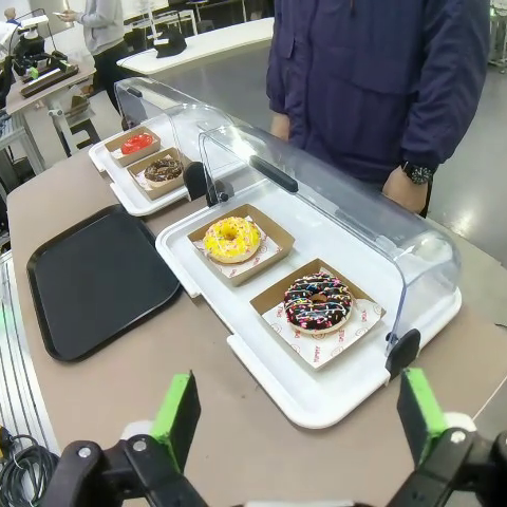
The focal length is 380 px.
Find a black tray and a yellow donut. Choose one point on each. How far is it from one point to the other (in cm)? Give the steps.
Black tray: pixel (98, 277), depth ≈ 64.4 cm
Yellow donut: pixel (232, 238), depth ≈ 63.6 cm
Gap across the image ≈ 26.3 cm
Depth gap = 64.4 - 63.6 = 0.8 cm
Distance = √(gap across the image² + depth gap²) = √(26.3² + 0.8²) = 26.3 cm
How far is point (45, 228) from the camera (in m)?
0.774
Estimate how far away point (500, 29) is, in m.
3.330
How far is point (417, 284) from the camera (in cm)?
36.8
